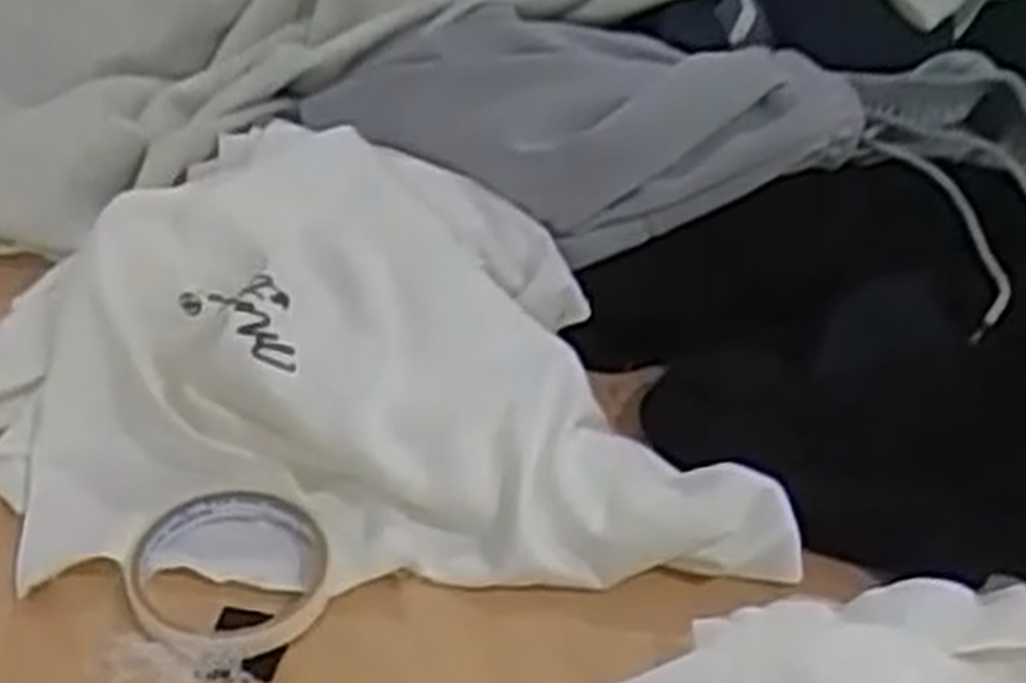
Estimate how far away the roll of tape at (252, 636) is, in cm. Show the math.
Endpoints: (122, 576), (327, 576)
Physical span ≈ 8.8 cm
Span in the image = 327 - 122 = 205 px
Focal length ≈ 1310 px
Distance = focal length × physical span / span in the image = 1310 × 8.8 / 205 = 56.2 cm
